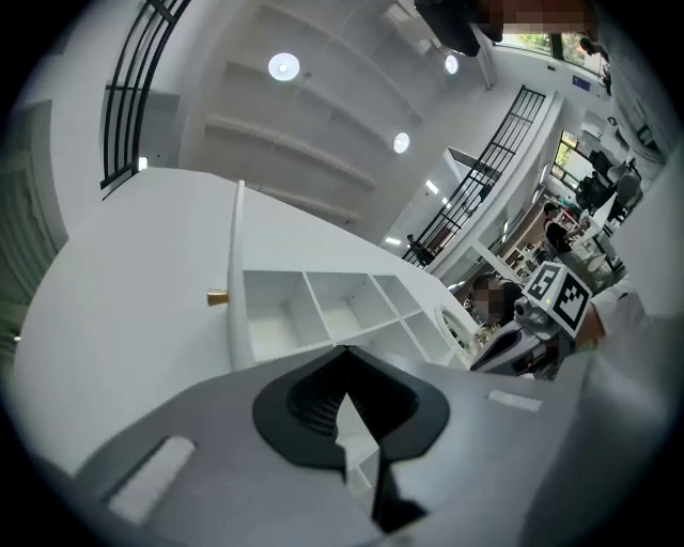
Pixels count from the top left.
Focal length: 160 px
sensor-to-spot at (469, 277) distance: 6.26 m
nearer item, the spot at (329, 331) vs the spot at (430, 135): The spot at (329, 331)
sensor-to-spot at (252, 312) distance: 0.63 m
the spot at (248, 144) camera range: 2.76 m
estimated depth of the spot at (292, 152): 3.33 m
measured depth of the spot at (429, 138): 3.87 m
